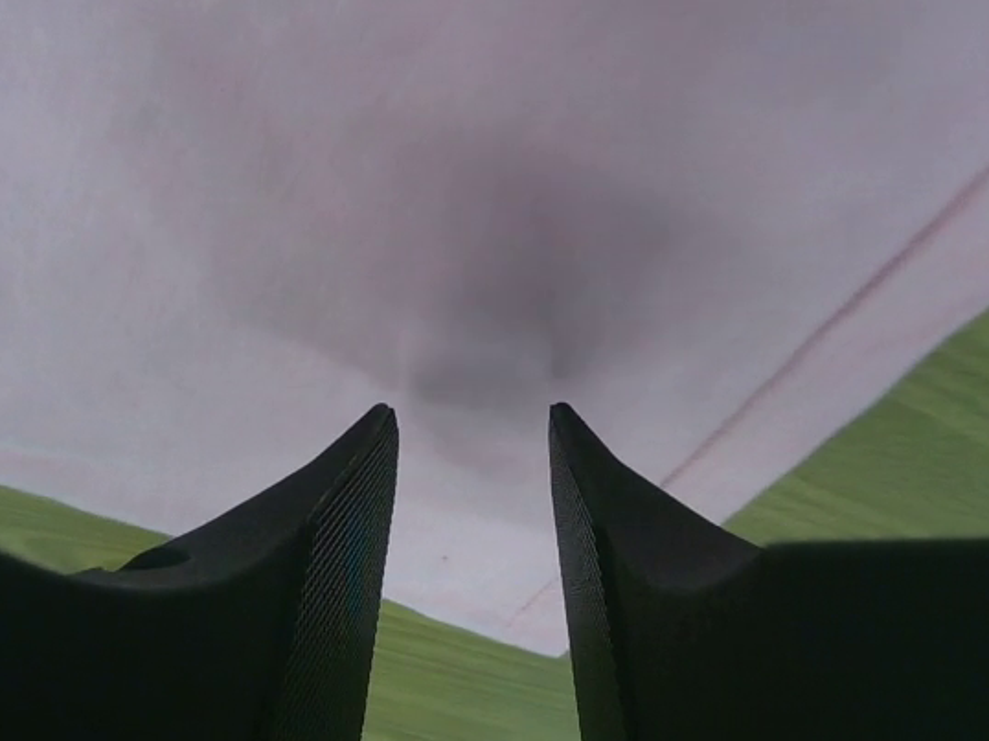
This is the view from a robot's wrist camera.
From the jaws, how far left or right is the pink cloth at (670, 155)? I need it in centimeters. No need to be exact.
Answer: Right by 4cm.
Along the approach axis only, how far from the fingertips to the pink cloth at (670, 155)? I need it in centimeters. No need to be exact.
Answer: 2cm.
